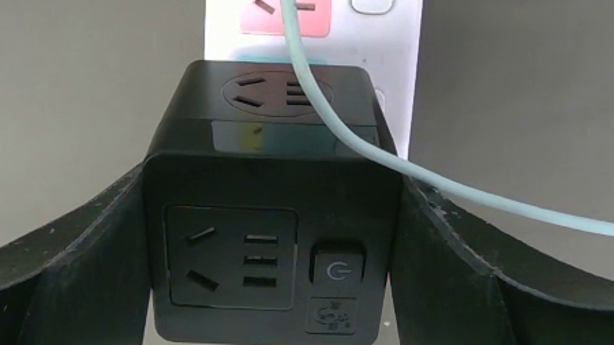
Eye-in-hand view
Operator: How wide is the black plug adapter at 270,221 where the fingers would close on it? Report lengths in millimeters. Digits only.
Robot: 58
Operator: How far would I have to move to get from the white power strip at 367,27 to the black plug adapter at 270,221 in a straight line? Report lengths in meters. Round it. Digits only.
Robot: 0.09
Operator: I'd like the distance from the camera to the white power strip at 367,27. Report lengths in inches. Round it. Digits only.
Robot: 8
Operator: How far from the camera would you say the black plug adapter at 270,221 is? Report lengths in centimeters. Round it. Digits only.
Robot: 12
